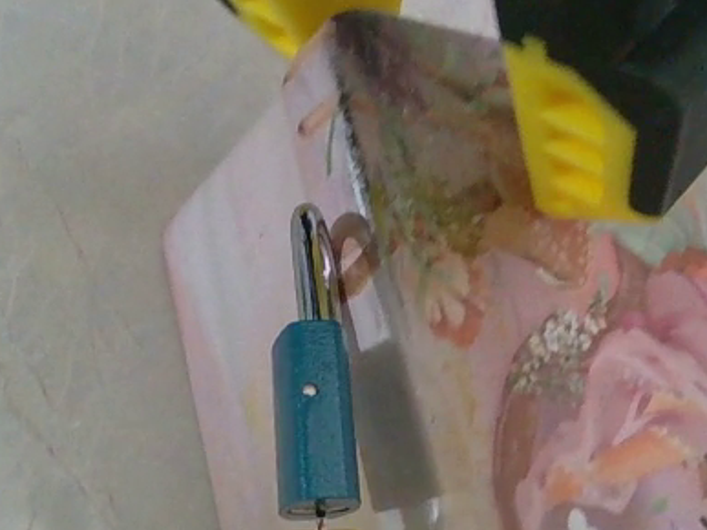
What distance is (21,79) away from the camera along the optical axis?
0.187m

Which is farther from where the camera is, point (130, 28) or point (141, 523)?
point (130, 28)

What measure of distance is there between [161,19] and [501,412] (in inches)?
6.51

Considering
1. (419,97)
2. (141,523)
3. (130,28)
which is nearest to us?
(419,97)

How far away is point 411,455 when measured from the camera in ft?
0.363

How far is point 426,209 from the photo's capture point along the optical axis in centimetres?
12.8

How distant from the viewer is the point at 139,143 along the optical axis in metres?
0.201

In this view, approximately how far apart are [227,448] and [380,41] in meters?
0.096

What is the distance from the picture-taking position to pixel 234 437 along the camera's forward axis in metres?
0.162

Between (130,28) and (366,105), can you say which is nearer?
(366,105)

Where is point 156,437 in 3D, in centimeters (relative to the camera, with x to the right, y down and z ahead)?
(-4.9, 4.3, 17.2)

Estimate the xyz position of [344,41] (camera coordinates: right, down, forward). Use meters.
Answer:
(-0.002, -0.040, 0.131)

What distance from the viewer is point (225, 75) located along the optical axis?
0.750ft

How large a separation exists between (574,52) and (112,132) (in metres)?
0.145

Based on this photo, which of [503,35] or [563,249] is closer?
[503,35]

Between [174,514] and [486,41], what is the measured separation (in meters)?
0.130

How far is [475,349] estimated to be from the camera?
0.123 m

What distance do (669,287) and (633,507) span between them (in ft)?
0.180

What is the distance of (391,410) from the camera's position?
113 mm

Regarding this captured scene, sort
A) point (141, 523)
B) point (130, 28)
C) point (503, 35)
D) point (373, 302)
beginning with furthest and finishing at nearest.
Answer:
point (130, 28) → point (141, 523) → point (373, 302) → point (503, 35)

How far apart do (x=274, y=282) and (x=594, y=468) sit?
0.070m

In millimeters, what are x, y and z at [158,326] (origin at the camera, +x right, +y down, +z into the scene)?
(-51, 16, 184)

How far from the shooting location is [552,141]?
11.4 centimetres
